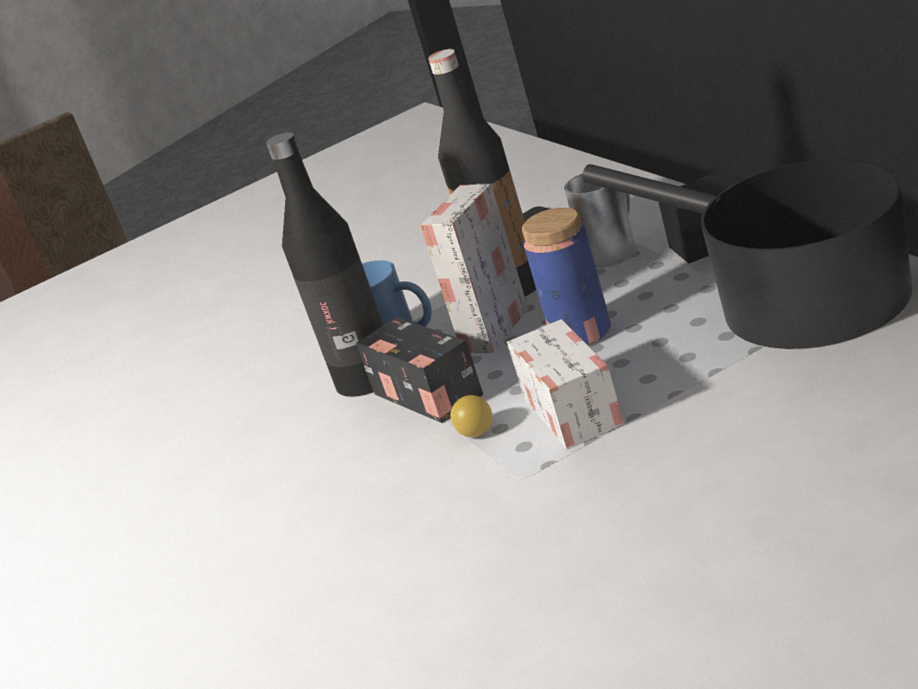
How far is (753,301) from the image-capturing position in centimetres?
144.4

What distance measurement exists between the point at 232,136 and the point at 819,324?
13.804 feet

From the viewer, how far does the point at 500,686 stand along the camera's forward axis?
113.9 cm

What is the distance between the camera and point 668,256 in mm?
1702

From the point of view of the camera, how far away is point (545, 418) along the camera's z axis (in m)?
1.445

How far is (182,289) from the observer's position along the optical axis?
80.41 inches

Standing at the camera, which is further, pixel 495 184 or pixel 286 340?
pixel 286 340

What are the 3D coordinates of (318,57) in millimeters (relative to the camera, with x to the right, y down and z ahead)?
(-582, -1191, 5995)

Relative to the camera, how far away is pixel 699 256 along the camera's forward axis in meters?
1.672

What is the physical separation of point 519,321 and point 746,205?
11.46 inches

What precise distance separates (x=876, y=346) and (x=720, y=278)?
0.559 feet

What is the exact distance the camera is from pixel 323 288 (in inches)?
61.22

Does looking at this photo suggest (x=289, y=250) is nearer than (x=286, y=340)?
Yes

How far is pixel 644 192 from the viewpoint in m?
1.581

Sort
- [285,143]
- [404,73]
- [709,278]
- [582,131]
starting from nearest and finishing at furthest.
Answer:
[285,143] → [709,278] → [582,131] → [404,73]

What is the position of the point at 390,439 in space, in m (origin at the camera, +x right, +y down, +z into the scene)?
(-0.072, 0.100, 1.518)

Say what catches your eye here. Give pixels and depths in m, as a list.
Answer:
- bottle [325,271]: 1.546 m

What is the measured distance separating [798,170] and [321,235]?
1.696 feet
